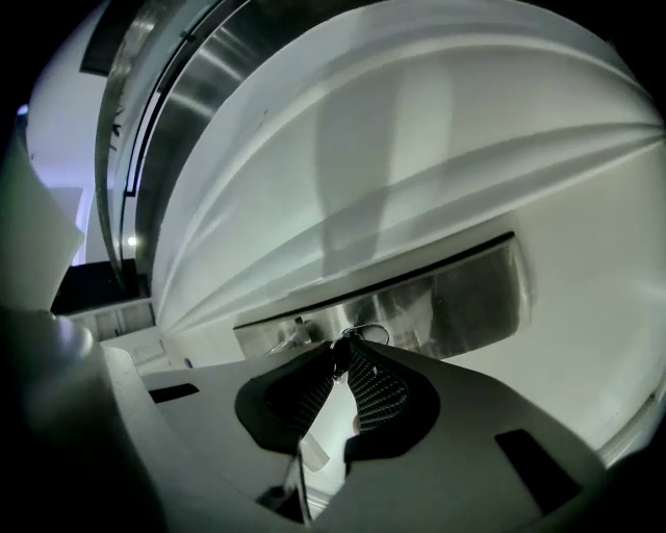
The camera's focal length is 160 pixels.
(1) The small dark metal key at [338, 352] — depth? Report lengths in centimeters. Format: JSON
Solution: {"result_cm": 10.2}
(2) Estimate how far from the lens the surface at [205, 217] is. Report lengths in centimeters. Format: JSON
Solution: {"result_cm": 11.5}
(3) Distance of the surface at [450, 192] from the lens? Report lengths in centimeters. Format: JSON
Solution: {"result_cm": 6.4}
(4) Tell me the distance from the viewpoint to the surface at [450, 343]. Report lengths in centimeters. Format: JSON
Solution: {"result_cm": 9.0}
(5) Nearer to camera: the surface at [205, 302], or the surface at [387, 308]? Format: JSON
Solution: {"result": "surface at [387, 308]"}
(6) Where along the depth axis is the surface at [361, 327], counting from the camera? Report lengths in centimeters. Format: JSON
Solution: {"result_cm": 11.2}
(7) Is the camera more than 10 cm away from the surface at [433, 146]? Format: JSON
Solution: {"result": false}
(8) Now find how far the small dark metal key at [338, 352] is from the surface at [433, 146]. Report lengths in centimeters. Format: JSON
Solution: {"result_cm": 13.7}
